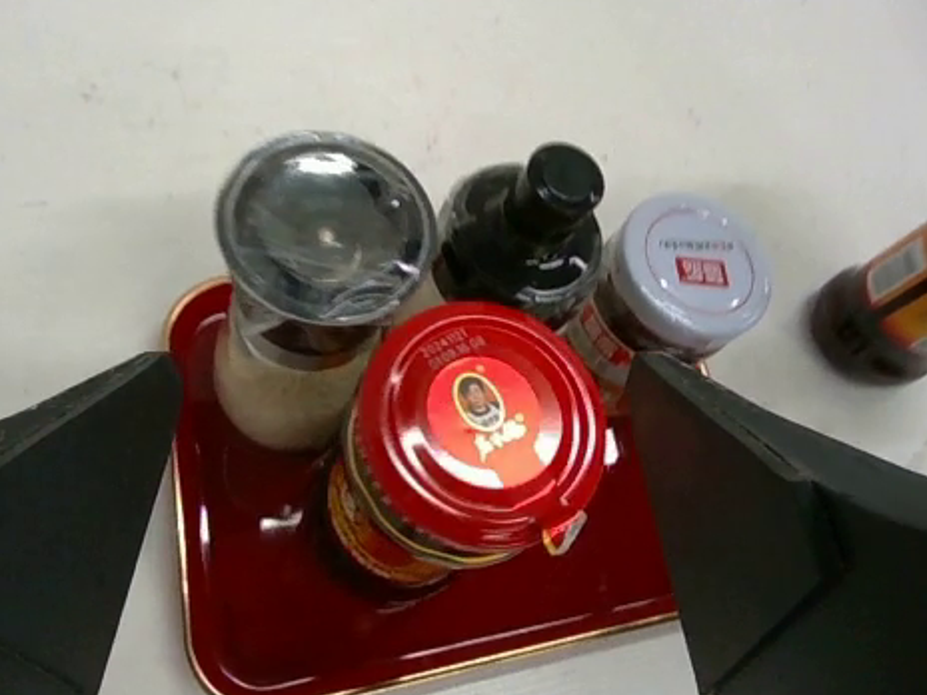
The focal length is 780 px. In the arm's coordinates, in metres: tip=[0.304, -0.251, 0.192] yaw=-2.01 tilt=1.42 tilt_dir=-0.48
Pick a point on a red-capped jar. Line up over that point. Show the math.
Red-capped jar: at (468, 464)
Going straight down, the gripper lands at: (357, 447)
Offset right in the picture ~ 0.026 m
Offset up in the picture ~ -0.003 m
Picture right, in the arm's axes = (cos(yaw), sin(yaw)) = (cos(-2.01), sin(-2.01)) = (-0.425, -0.905)
Picture up, in the arm's axes = (-sin(yaw), cos(yaw)) = (0.905, -0.425)
Move = offset right * picture right + offset up * picture up = 0.026 * (-0.425, -0.905) + (-0.003) * (0.905, -0.425) = (-0.014, -0.022) m
New position = tip + move = (0.304, -0.251) + (-0.014, -0.022) = (0.290, -0.273) m
Length of the move = sqrt((-0.014)**2 + (-0.022)**2) = 0.026 m
Lined up before the move (within 0.02 m)? 0.026 >= 0.02, so no
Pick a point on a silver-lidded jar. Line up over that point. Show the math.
Silver-lidded jar: at (326, 222)
Going straight down, the gripper lands at: (357, 447)
Offset right in the picture ~ -0.012 m
Offset up in the picture ~ 0.064 m
Picture right, in the arm's axes = (cos(yaw), sin(yaw)) = (cos(-2.01), sin(-2.01)) = (-0.425, -0.905)
Picture up, in the arm's axes = (-sin(yaw), cos(yaw)) = (0.905, -0.425)
Move = offset right * picture right + offset up * picture up = -0.012 * (-0.425, -0.905) + 0.064 * (0.905, -0.425) = (0.063, -0.016) m
New position = tip + move = (0.304, -0.251) + (0.063, -0.016) = (0.367, -0.267) m
Length of the move = sqrt(0.063**2 + (-0.016)**2) = 0.065 m
Lined up before the move (within 0.02 m)? 0.065 >= 0.02, so no
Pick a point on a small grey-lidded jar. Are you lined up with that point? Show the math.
Small grey-lidded jar: at (686, 284)
Going straight down, the gripper lands at: (357, 447)
Offset right in the picture ~ 0.123 m
Offset up in the picture ~ 0.083 m
Picture right, in the arm's axes = (cos(yaw), sin(yaw)) = (cos(-2.01), sin(-2.01)) = (-0.425, -0.905)
Picture up, in the arm's axes = (-sin(yaw), cos(yaw)) = (0.905, -0.425)
Move = offset right * picture right + offset up * picture up = 0.123 * (-0.425, -0.905) + 0.083 * (0.905, -0.425) = (0.023, -0.147) m
New position = tip + move = (0.304, -0.251) + (0.023, -0.147) = (0.327, -0.398) m
Length of the move = sqrt(0.023**2 + (-0.147)**2) = 0.149 m
Lined up (within 0.02 m)? 0.149 >= 0.02, so no
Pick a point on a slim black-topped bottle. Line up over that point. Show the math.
Slim black-topped bottle: at (522, 242)
Going straight down, the gripper lands at: (357, 447)
Offset right in the picture ~ 0.052 m
Offset up in the picture ~ 0.076 m
Picture right, in the arm's axes = (cos(yaw), sin(yaw)) = (cos(-2.01), sin(-2.01)) = (-0.425, -0.905)
Picture up, in the arm's axes = (-sin(yaw), cos(yaw)) = (0.905, -0.425)
Move = offset right * picture right + offset up * picture up = 0.052 * (-0.425, -0.905) + 0.076 * (0.905, -0.425) = (0.047, -0.079) m
New position = tip + move = (0.304, -0.251) + (0.047, -0.079) = (0.351, -0.330) m
Length of the move = sqrt(0.047**2 + (-0.079)**2) = 0.092 m
Lined up before the move (within 0.02 m)? 0.092 >= 0.02, so no
